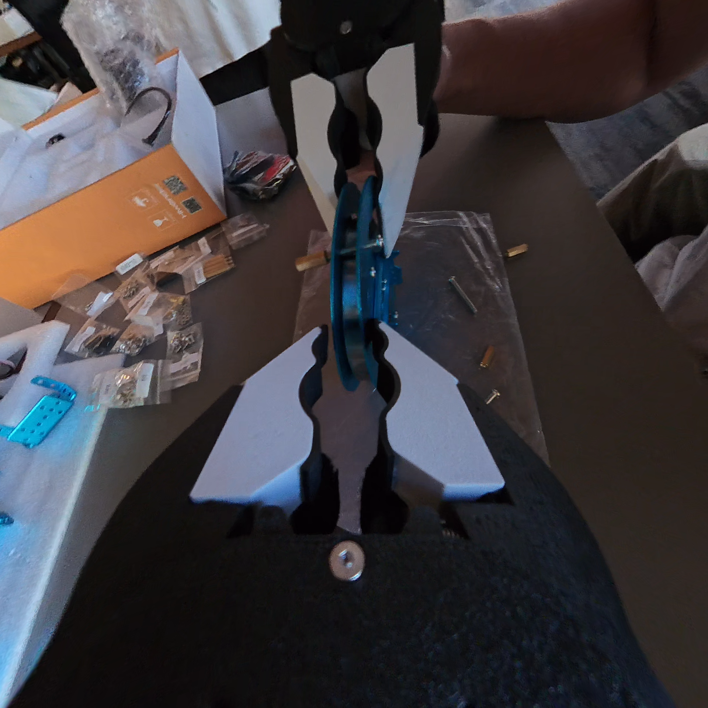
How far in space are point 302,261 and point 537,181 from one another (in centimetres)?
24.9

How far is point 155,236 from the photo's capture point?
0.348m

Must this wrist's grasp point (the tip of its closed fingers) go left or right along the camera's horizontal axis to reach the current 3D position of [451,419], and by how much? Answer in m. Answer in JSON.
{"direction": "right", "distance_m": 0.027}

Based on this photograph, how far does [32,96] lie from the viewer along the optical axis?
6.814 feet

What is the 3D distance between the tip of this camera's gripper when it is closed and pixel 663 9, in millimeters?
364

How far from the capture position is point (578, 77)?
264 millimetres

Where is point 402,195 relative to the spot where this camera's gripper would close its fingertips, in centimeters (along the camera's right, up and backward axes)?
(2.6, 6.9, -0.4)

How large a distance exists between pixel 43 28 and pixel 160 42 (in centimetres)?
165.1

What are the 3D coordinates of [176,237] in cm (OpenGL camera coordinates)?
(-21.3, 14.0, -35.6)

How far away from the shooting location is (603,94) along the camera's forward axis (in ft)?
0.897

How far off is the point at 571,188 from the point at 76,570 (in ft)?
1.596

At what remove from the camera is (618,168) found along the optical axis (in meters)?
1.199

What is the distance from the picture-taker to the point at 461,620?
0.142 feet

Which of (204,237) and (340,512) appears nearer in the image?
(340,512)

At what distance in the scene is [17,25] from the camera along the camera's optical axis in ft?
5.495

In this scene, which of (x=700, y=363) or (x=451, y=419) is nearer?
(x=451, y=419)

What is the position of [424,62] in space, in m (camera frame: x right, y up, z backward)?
(0.035, 0.145, -0.147)

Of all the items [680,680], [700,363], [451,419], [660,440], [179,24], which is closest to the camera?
[451,419]

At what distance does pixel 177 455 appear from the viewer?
72 mm

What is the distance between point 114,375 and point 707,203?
687 mm

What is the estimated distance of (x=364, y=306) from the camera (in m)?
0.133

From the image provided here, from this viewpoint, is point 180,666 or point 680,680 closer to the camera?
point 180,666

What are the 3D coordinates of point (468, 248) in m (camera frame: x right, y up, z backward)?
(0.097, 0.090, -0.254)

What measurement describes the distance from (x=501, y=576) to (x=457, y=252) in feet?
0.818

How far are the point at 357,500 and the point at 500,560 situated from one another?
0.150 metres

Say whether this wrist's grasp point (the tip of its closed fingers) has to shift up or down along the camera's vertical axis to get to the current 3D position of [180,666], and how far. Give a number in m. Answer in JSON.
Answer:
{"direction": "down", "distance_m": 0.056}

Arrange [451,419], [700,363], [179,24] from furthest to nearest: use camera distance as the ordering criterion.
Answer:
[179,24], [700,363], [451,419]
